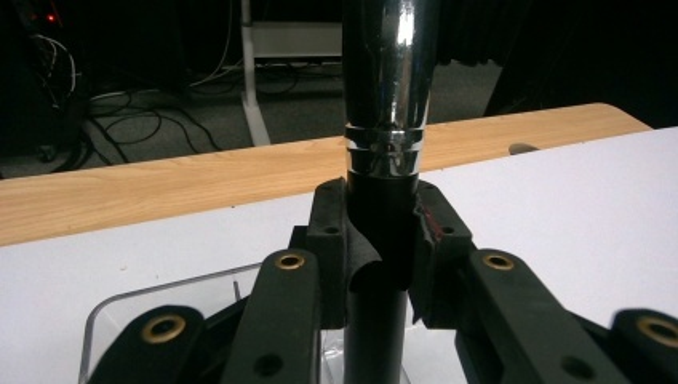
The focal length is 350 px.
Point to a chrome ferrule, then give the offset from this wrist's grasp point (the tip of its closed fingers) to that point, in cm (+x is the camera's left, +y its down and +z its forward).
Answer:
(387, 96), offset (0.0, -2.7, -3.6)

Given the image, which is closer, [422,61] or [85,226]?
[422,61]

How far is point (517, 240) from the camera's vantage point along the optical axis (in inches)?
11.29

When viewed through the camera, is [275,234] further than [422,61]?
Yes

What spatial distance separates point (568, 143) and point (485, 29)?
220.8cm

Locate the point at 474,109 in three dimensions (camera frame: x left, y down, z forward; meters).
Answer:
(-0.770, -0.462, 1.948)

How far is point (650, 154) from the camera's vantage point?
411 millimetres

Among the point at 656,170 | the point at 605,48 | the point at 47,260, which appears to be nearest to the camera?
the point at 47,260

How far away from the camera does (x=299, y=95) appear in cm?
178.1

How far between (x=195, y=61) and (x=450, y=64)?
1.669 m

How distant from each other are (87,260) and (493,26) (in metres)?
2.649

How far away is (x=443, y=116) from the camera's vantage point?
6.041 ft

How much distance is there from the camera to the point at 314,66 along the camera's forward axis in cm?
200.2

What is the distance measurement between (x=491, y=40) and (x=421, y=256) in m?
2.706

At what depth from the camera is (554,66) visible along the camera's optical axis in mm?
1240

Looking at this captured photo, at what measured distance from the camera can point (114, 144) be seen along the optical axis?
1354 millimetres

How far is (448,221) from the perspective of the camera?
82mm

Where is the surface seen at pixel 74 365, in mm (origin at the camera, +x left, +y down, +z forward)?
(141, 93, 184)
